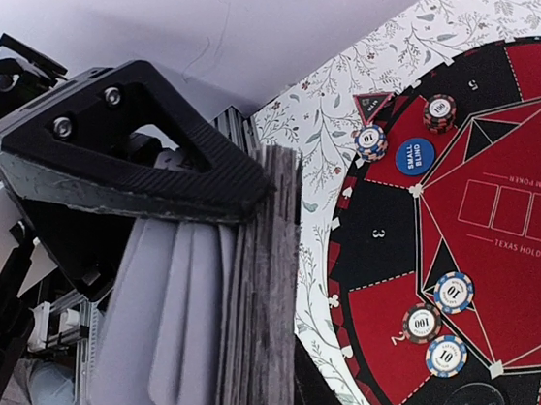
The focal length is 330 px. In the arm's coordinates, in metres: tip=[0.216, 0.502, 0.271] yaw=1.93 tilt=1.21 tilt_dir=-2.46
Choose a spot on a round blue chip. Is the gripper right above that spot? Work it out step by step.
Round blue chip: pixel (416, 154)
Going straight down, the gripper lands at: (419, 357)
Gap right in the image ≈ 0.057 m
Gap up in the image ≈ 0.212 m
Image right, in the arm's axes = (cos(yaw), sin(yaw)) = (cos(1.93), sin(1.93)) = (-0.352, 0.936)
Image up, in the arm's axes = (-sin(yaw), cos(yaw)) = (-0.936, -0.352)
Move = gap right · image right + gap up · image up = 0.057 · (-0.352, 0.936) + 0.212 · (-0.936, -0.352) = (-0.218, -0.021) m
New position = tip + move = (0.216, 0.502) + (-0.218, -0.021) = (-0.002, 0.481) m
Length of the move = √((-0.218)² + (-0.021)²) = 0.219 m
Lined up (within 0.02 m)? 0.219 ≥ 0.02, so no
